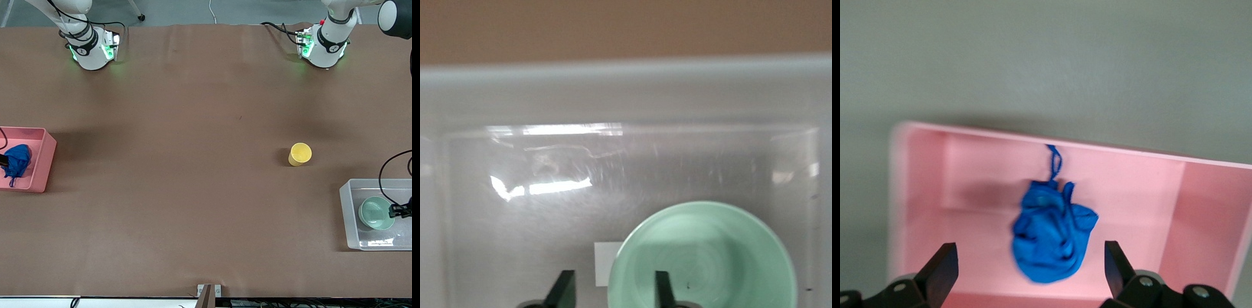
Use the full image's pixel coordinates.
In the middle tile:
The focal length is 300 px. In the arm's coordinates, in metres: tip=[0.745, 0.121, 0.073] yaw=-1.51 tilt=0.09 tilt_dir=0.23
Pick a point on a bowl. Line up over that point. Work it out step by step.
Bowl: at (722, 268)
Going straight down, the gripper lands at: (619, 273)
Error right in the picture: about 0.079 m
Error up in the picture: about -0.003 m
Picture right, in the arm's axes = (cos(yaw), sin(yaw)) = (cos(-1.51), sin(-1.51)) = (0.061, -0.998)
Picture up, in the arm's axes = (-sin(yaw), cos(yaw)) = (0.998, 0.061)
Move = error right * picture right + error up * picture up = 0.079 * (0.061, -0.998) + (-0.003) * (0.998, 0.061) = (0.002, -0.079) m
New position = tip + move = (0.745, 0.121) + (0.002, -0.079) = (0.747, 0.042) m
Length of the move = sqrt(0.002^2 + (-0.079)^2) = 0.079 m
Lined up before the move (within 0.02 m)? 0.079 >= 0.02, so no
